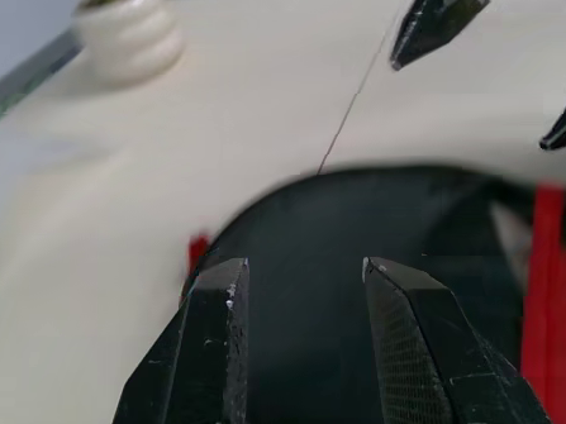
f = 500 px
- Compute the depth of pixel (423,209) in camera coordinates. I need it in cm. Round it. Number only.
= 26
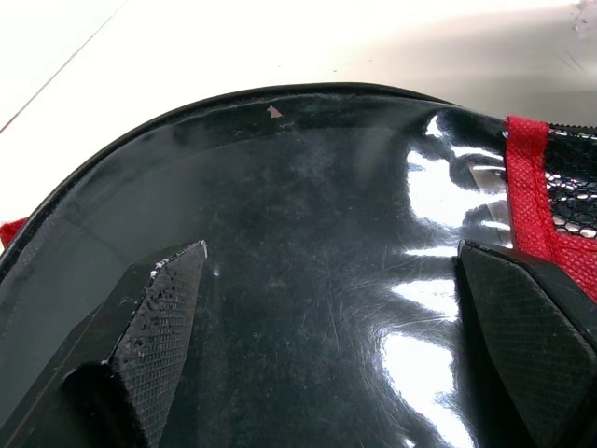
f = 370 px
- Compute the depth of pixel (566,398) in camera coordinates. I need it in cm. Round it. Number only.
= 6
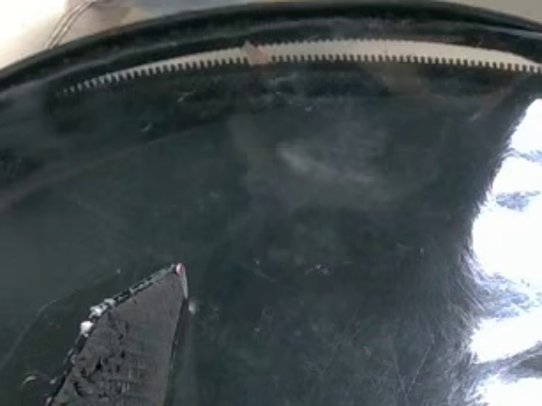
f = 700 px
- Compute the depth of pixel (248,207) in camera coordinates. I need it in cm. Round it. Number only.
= 12
